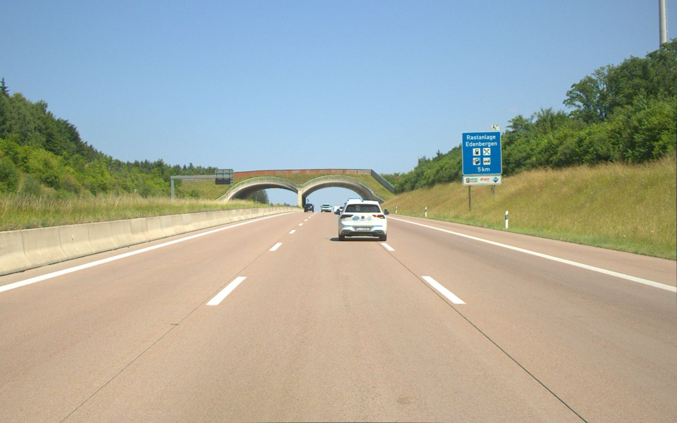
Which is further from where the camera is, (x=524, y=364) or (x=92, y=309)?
(x=92, y=309)

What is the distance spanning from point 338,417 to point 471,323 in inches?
252

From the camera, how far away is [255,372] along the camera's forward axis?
1036 centimetres

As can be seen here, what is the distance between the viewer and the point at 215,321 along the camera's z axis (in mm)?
14669

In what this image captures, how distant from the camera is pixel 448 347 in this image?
1215 centimetres

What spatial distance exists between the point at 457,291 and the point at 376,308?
10.8 ft

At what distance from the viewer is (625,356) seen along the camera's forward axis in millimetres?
11532

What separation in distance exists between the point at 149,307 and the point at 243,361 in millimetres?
5554

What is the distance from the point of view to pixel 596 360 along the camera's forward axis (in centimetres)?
1144

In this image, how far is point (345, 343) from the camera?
12485 millimetres

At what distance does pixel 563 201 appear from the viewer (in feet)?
236

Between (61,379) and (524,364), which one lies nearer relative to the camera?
(61,379)

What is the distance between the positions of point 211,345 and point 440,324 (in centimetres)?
332

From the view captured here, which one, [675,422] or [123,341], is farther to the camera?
[123,341]

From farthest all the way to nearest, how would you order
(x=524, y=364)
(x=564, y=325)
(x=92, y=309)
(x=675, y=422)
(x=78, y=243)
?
1. (x=78, y=243)
2. (x=92, y=309)
3. (x=564, y=325)
4. (x=524, y=364)
5. (x=675, y=422)

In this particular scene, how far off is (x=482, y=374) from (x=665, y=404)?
189cm

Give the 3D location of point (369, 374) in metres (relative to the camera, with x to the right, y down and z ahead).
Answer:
(0.28, 1.42, 10.30)

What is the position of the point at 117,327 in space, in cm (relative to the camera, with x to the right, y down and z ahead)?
(-251, 137, 1385)

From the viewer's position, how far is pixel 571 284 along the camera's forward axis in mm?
21097

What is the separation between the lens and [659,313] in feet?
52.7

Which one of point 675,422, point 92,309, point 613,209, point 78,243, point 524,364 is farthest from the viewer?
point 613,209

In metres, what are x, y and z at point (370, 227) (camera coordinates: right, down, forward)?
(1.16, 0.69, 41.18)

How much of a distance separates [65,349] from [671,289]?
1150 centimetres
